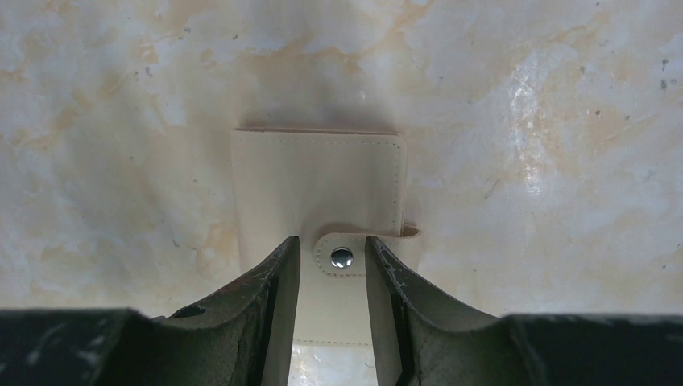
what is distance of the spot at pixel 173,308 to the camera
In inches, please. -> I'd say 8.0 inches.
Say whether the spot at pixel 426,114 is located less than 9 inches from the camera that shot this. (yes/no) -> yes
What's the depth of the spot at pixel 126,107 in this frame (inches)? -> The camera is 6.6 inches from the spot at pixel 126,107.
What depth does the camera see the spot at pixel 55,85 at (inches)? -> Maybe 6.7 inches.
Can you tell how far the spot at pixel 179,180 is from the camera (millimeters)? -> Estimated at 175 millimeters.
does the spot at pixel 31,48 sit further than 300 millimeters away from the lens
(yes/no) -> no
